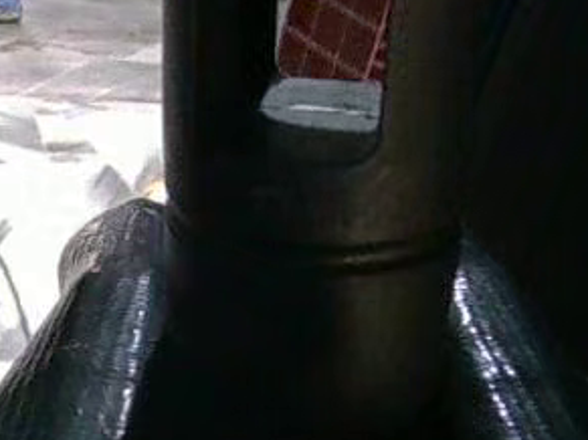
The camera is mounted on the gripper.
**What's the camera's distance to point [447, 223]? In cm, please. Reply in plain English.**
It's about 6.3 cm away.

**Along the camera's depth axis, how much farther is point [356, 1] than point [259, 251]? In cm, please. Reply in plain English.**
Estimated 74.8 cm.

**Let me know the depth of point [512, 17]. In cm, please. Reply in plain English.**
Looks like 79.6 cm.

